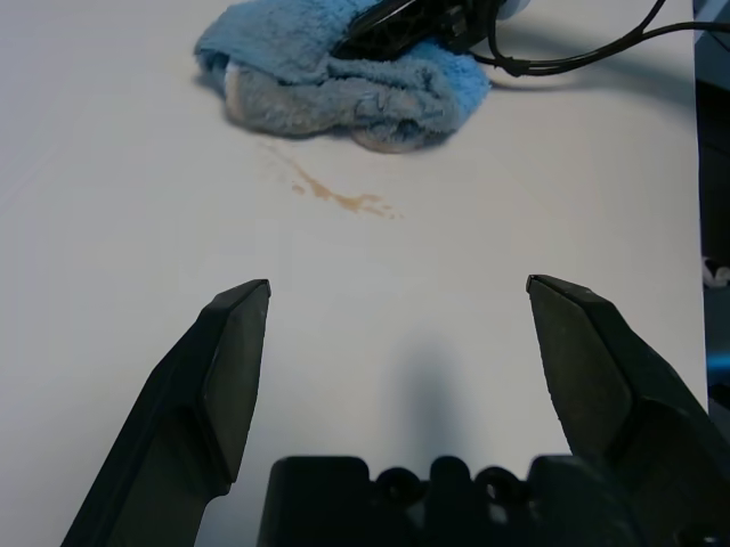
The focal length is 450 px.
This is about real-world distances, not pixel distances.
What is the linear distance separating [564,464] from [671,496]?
27mm

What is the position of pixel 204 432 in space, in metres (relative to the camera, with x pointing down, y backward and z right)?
(0.028, -0.079, -0.028)

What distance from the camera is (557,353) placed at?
10.8cm

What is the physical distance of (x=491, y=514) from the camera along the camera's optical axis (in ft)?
0.192

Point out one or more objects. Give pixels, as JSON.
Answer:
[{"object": "water", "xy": [341, 201]}]

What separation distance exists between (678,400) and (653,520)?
0.068ft

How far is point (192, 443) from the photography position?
81mm

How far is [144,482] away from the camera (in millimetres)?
68

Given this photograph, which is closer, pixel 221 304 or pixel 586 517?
pixel 586 517

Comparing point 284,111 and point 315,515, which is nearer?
point 315,515

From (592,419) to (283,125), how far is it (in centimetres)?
21.5

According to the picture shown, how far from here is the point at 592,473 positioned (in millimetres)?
61

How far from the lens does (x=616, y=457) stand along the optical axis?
0.083 meters

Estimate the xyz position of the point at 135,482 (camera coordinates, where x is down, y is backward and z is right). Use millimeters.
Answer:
(30, -65, -33)

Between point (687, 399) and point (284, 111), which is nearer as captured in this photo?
point (687, 399)

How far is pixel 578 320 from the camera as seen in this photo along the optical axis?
0.100 meters

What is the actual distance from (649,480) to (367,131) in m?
0.224

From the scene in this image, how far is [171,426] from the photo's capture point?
76mm
